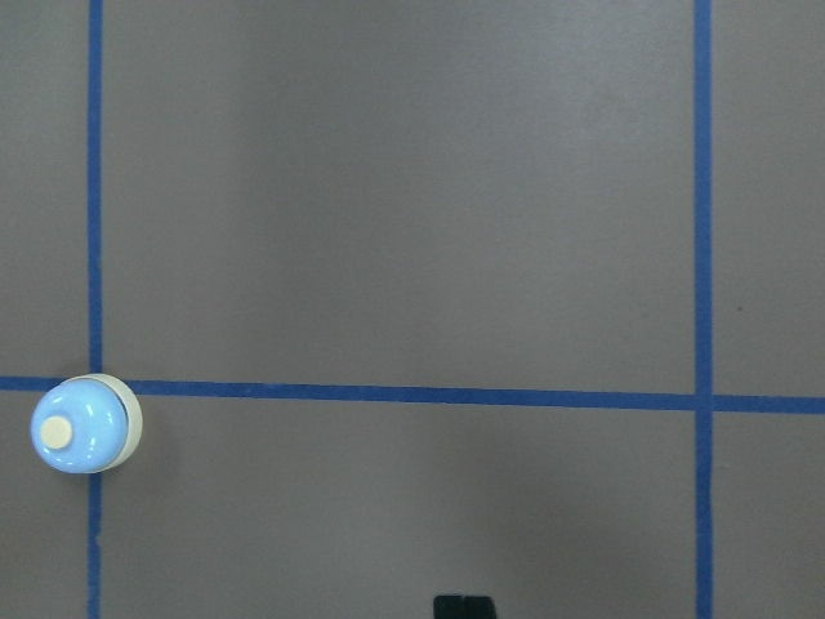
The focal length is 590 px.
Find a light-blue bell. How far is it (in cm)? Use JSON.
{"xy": [87, 422], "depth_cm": 37.0}
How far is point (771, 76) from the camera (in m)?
0.358
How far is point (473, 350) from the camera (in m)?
0.378
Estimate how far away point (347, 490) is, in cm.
38.7
